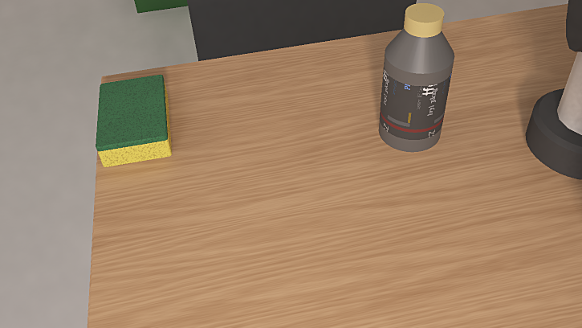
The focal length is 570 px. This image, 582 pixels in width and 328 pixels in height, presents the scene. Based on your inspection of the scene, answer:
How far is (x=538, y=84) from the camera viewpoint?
57.7cm

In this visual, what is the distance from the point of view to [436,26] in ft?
1.450

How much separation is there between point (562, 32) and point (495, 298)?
37.3cm

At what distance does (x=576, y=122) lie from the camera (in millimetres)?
469

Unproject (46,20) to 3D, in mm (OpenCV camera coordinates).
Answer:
(-1030, -605, 2398)

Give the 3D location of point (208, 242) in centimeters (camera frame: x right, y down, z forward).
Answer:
(-6.6, 6.2, 45.5)

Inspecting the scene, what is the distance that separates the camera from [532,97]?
1.846 ft

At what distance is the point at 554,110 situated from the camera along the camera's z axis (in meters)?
0.495

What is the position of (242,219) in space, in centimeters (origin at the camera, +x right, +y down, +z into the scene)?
(-4.0, 4.5, 47.0)

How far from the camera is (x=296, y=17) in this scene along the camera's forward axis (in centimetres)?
156.9

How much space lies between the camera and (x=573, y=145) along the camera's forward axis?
0.464m

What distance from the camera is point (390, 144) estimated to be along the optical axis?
0.521 m

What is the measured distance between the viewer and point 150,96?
21.58 inches

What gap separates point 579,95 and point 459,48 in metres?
0.192
